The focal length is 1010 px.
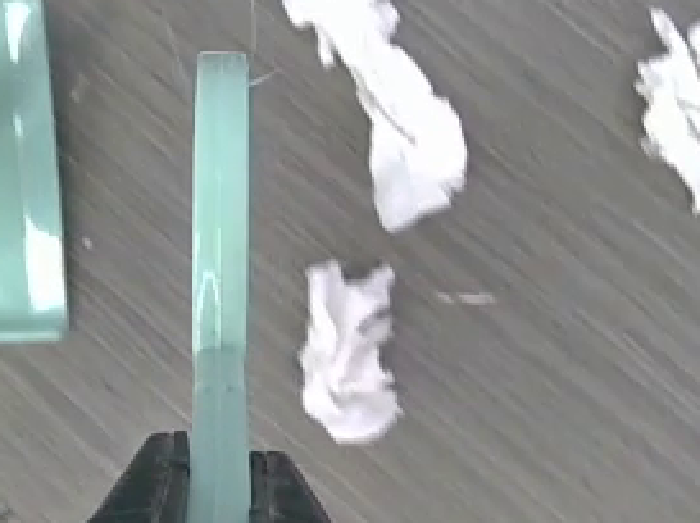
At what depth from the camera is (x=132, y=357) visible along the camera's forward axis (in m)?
0.41

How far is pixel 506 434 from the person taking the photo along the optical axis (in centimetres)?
40.9

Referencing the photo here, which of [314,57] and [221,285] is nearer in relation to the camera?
[221,285]

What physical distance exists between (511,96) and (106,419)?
21.4cm

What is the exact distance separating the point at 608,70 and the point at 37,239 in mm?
244

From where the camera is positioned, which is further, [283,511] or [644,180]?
[644,180]

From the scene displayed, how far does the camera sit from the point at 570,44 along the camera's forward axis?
17.00 inches

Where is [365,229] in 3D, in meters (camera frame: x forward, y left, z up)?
(0.420, -0.005, 0.013)

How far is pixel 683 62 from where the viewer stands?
41.2 centimetres

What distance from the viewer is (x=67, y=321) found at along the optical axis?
41.2 centimetres

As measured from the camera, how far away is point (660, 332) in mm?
415

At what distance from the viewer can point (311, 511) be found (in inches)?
4.31

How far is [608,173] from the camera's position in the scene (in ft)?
1.39

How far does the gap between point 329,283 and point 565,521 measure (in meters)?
0.13

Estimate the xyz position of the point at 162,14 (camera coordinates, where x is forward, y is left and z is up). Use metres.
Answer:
(0.433, 0.081, 0.106)

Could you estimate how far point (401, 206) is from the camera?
0.42m

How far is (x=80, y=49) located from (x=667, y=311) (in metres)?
0.27

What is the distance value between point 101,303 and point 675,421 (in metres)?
0.24

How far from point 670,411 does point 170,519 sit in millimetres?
340

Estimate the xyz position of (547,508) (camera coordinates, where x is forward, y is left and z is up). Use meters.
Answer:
(0.405, -0.078, -0.099)

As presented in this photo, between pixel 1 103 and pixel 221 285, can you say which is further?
pixel 1 103
